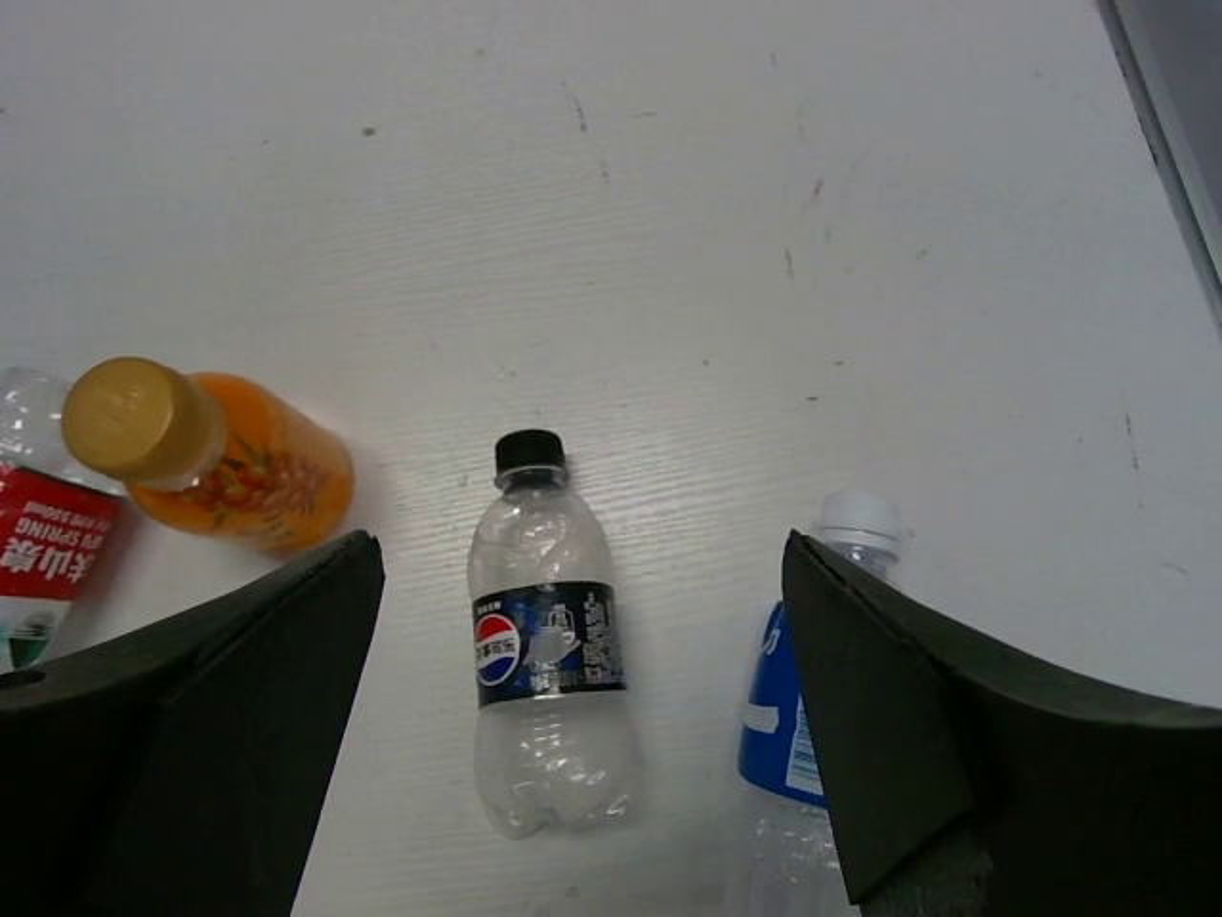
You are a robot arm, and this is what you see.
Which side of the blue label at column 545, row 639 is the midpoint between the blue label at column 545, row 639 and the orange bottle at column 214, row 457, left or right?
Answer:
left
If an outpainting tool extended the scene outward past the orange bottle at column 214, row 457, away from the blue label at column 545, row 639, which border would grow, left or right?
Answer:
left
